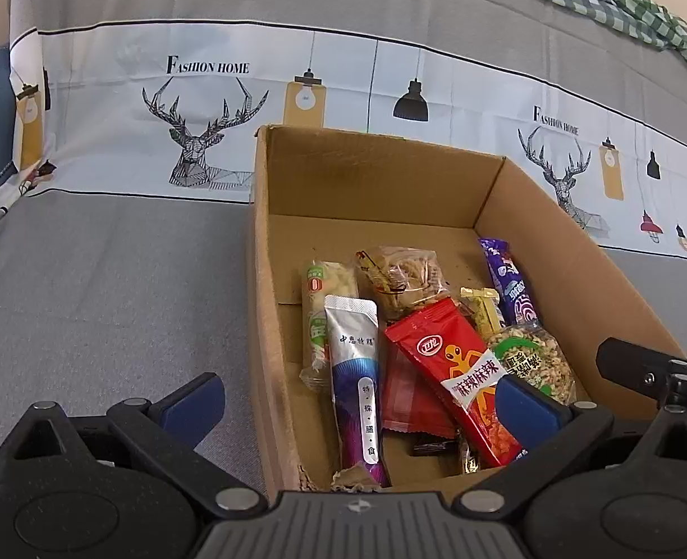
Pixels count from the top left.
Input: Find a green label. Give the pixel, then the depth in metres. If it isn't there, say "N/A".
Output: (x=533, y=359), 0.292 metres
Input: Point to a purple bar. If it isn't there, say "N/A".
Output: (x=505, y=281)
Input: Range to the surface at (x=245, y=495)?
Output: roughly 0.062 metres
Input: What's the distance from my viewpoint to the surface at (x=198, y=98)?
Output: roughly 0.534 metres
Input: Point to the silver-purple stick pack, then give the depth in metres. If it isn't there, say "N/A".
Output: (x=357, y=376), 0.258 metres
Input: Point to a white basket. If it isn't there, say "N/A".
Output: N/A
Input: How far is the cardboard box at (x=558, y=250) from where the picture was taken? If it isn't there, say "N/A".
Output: roughly 0.366 metres
